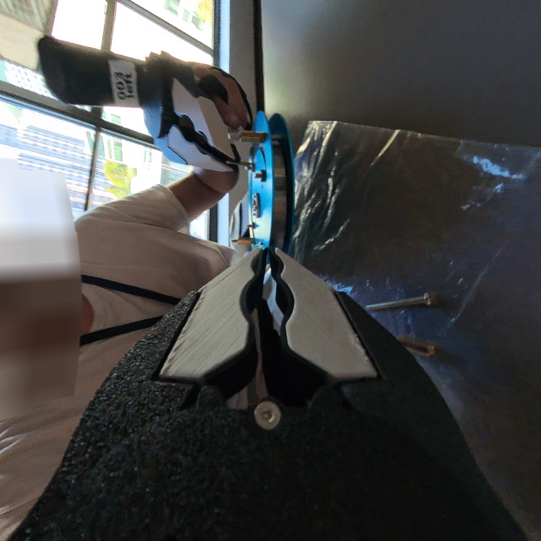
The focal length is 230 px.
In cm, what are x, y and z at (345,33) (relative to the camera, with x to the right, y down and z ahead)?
(5.9, -18.5, 17.7)

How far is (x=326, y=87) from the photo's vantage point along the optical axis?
19.2 centimetres

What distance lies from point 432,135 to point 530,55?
1.44 inches

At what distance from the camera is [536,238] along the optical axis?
0.083 m

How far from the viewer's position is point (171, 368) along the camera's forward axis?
66mm

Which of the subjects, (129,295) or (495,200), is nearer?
(495,200)

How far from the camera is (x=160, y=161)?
6.299 feet

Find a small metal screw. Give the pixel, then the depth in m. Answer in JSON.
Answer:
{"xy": [245, 165], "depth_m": 0.200}

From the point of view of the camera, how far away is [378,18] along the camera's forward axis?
0.152 metres

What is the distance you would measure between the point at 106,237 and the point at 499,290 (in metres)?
0.478

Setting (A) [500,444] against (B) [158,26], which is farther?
(B) [158,26]

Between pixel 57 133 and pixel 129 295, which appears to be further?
pixel 57 133

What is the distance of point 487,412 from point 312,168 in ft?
0.618

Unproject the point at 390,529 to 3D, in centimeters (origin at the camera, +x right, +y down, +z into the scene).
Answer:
(2.0, 4.2, 3.7)

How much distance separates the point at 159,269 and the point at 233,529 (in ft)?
1.395

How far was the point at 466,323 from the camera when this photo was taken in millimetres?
98

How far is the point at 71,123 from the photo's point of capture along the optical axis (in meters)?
1.574

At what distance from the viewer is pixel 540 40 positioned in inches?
3.43
